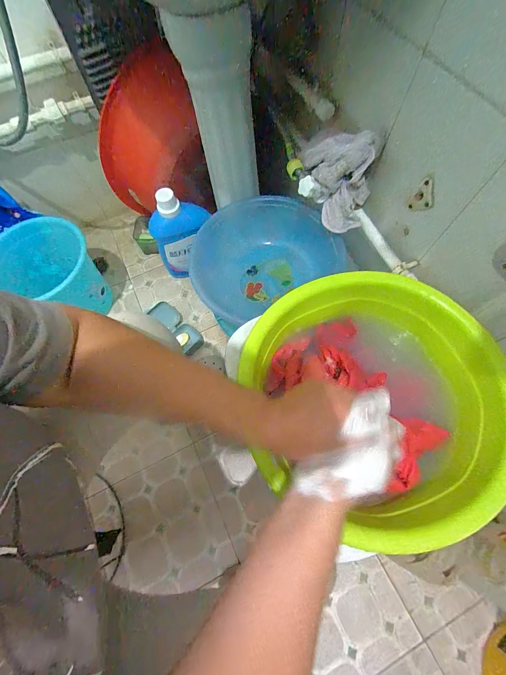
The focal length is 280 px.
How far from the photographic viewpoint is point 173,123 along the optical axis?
0.722m

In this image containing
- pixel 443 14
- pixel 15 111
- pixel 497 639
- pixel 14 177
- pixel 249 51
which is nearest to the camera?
pixel 443 14

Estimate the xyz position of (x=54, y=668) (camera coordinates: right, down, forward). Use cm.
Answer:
(-13.2, 21.9, 18.6)

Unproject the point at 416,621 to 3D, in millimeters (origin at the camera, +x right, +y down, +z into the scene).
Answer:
(357, 620, 611)

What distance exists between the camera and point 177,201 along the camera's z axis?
0.738 meters

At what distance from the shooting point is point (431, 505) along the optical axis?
326 mm

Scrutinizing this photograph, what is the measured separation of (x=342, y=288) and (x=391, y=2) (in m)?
0.537

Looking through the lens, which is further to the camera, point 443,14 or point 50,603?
point 443,14

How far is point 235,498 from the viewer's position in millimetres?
726

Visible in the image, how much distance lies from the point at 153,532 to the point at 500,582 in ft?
2.581

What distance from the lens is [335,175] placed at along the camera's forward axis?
0.506 m

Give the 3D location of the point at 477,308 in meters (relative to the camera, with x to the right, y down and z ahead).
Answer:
(0.339, -0.044, 0.422)

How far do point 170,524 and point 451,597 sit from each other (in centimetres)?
66.4

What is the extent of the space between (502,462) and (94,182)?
1.195m

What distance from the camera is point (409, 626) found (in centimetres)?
60.9

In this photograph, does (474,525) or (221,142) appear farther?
(221,142)

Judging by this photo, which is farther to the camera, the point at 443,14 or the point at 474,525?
the point at 443,14

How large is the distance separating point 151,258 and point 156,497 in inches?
29.36

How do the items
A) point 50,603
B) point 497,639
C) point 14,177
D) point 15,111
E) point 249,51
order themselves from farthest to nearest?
point 14,177 > point 15,111 > point 497,639 > point 249,51 > point 50,603

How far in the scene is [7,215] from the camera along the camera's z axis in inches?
29.77

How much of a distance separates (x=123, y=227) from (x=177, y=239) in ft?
1.248

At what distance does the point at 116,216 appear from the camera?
1007 millimetres

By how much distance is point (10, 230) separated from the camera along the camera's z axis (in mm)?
756
